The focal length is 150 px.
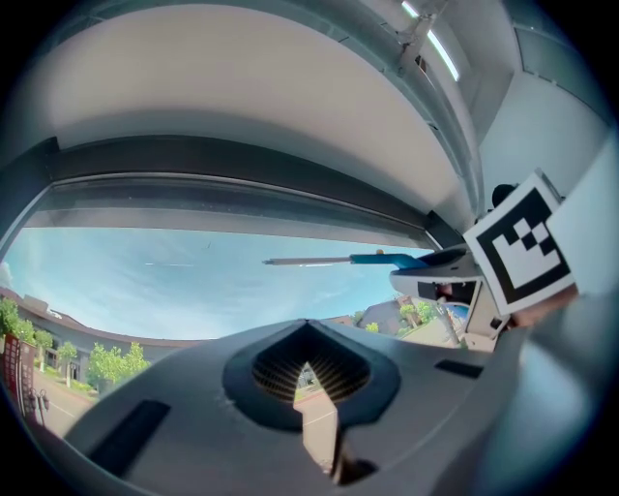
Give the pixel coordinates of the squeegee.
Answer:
[333,259]

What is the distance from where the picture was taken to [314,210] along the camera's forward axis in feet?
1.396

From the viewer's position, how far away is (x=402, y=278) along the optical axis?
14.7 centimetres

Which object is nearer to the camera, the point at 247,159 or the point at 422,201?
the point at 247,159

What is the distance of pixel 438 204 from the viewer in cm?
68.7

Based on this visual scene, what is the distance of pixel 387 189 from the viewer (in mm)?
500

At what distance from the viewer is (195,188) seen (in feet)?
0.869

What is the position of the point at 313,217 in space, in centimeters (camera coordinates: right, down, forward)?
(2.0, -9.7, 44.6)

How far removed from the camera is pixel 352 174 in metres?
0.419

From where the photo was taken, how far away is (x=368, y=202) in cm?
47.4

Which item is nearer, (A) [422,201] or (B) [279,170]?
(B) [279,170]

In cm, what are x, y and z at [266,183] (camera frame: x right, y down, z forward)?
(-9.7, -15.3, 31.8)

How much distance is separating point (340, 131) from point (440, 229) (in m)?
0.812

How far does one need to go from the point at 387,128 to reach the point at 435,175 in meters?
0.406

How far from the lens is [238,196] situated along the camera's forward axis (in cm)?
31.8

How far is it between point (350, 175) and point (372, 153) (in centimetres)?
9.7

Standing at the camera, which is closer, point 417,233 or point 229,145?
point 229,145

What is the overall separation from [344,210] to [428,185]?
0.491 m
